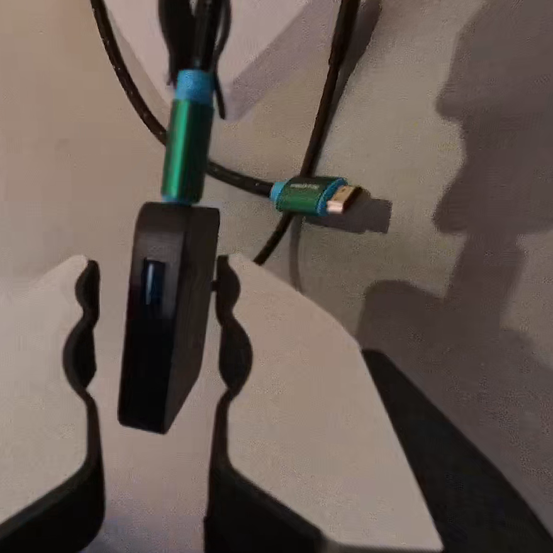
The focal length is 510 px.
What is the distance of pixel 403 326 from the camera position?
0.729ft

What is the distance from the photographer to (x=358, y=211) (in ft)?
0.77

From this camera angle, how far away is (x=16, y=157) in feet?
1.31

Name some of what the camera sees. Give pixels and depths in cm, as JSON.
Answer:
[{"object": "black switch", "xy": [167, 315], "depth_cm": 12.2}]

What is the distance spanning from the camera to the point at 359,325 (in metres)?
0.23

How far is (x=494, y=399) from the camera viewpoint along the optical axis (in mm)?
204

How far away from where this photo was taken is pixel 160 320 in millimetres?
122
